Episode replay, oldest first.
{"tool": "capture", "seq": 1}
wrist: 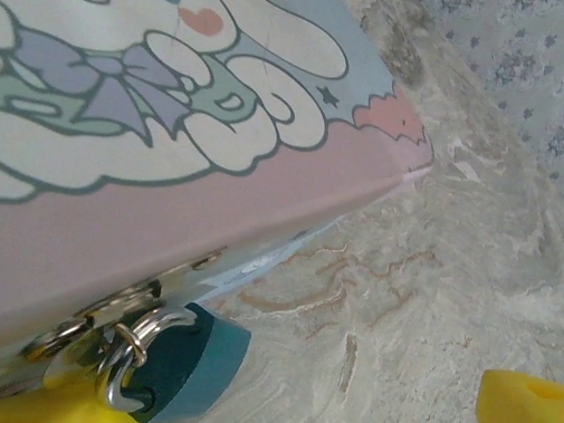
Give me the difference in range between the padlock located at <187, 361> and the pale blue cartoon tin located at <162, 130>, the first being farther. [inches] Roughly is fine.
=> ~1 inch.
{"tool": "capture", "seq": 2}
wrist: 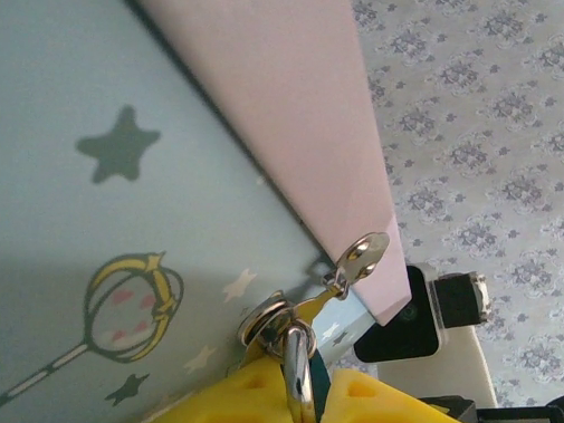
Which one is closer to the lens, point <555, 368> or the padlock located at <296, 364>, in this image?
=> The padlock located at <296, 364>.
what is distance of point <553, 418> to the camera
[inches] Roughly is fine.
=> ~5 inches.
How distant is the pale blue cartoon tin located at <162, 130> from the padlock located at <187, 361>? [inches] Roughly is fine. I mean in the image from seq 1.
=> ~2 inches.
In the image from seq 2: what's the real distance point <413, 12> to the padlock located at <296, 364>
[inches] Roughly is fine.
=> ~26 inches.
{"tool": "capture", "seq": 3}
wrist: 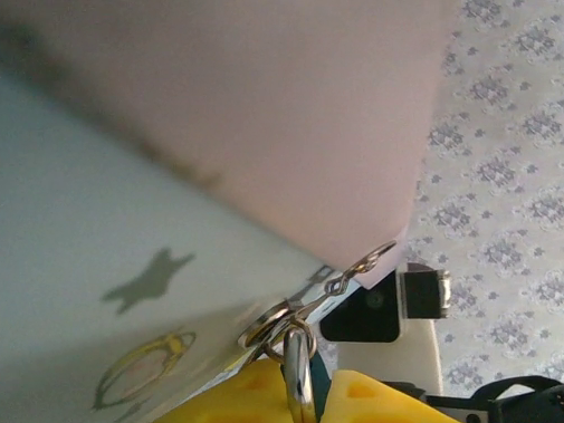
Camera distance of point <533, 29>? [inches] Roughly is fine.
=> ~24 inches.
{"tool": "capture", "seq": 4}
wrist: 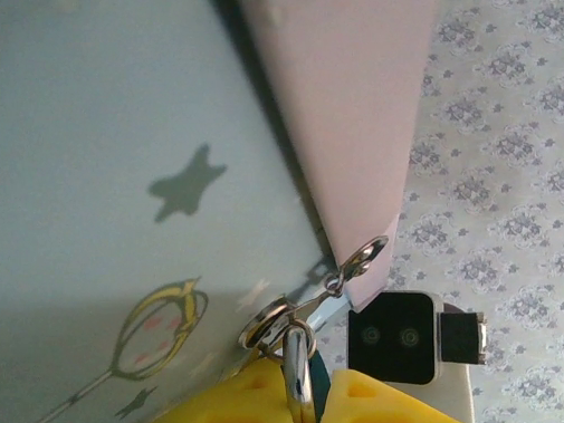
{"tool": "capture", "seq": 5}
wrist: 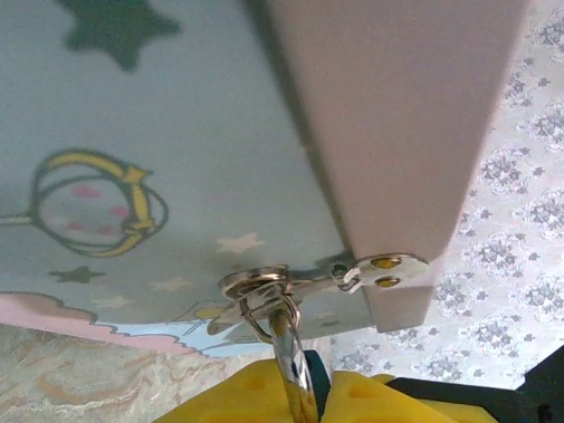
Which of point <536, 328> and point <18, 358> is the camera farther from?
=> Point <536, 328>.
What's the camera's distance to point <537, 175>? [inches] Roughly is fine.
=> ~22 inches.
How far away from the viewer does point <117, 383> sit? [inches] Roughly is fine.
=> ~6 inches.
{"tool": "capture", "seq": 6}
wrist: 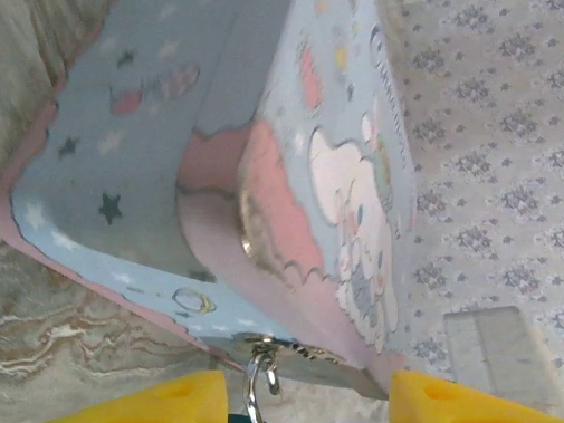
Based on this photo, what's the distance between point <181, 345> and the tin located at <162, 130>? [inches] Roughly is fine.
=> ~5 inches.
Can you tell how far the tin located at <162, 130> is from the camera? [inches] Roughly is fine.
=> ~4 inches.
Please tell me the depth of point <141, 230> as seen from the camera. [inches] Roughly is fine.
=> ~4 inches.
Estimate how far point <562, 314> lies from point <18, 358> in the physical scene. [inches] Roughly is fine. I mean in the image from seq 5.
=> ~25 inches.
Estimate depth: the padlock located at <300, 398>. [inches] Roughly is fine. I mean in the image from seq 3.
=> ~3 inches.
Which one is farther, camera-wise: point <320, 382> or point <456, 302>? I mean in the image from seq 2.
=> Point <456, 302>.
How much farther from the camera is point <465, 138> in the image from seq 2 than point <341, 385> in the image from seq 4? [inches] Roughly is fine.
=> 21 inches.
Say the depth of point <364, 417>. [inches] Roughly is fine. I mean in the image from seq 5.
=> ~3 inches.
